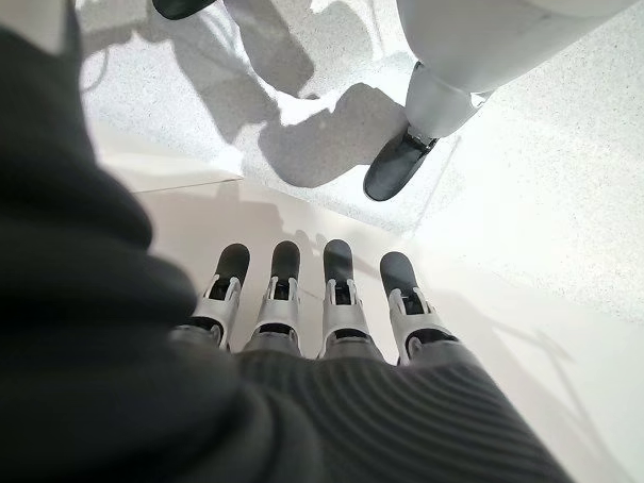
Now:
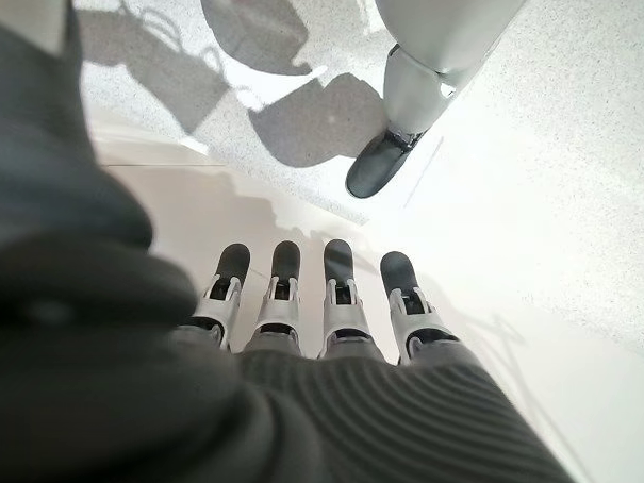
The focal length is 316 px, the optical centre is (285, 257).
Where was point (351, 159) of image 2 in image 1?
[368, 162]
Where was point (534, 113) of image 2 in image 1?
[554, 103]
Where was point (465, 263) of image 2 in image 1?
[491, 260]
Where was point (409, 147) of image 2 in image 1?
[427, 148]
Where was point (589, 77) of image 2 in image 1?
[607, 63]
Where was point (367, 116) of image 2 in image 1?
[382, 119]
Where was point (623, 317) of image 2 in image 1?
out of view
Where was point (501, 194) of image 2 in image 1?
[525, 187]
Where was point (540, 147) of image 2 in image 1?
[562, 137]
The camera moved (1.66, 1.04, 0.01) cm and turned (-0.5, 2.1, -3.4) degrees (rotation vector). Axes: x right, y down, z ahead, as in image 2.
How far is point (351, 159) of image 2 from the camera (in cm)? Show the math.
In image 1: (368, 162)
Lens distortion: small
Without the rotation = (368, 162) rotated by (0.5, -2.1, 3.4) degrees = (361, 165)
Parallax in x = 361 - 351 = 10 px
Pixels from centre = 361 - 285 = 76 px
Depth = (focal length × move right - pixels from centre × move ahead) / parallax = (316 × 1.66 - 76 × 0.01) / 10 = (524.56 - 0.76) / 10 = 523.8 / 10 = 52.4 cm
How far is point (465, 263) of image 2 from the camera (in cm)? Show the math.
In image 1: (491, 260)
Lens distortion: small
Without the rotation = (491, 260) rotated by (0.5, -2.1, 3.4) degrees = (474, 269)
Parallax in x = 474 - 465 = 9 px, too small to triangulate
Depth ≈ 55.5 cm
